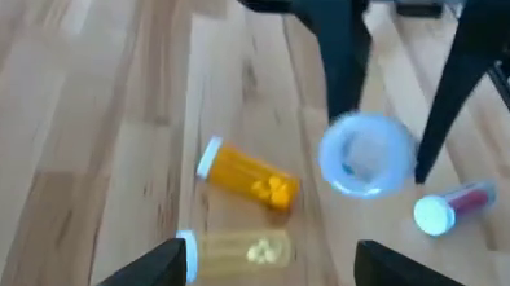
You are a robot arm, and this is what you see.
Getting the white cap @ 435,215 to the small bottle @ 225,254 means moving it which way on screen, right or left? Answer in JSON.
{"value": "left"}

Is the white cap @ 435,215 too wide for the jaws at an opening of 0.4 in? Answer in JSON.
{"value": true}

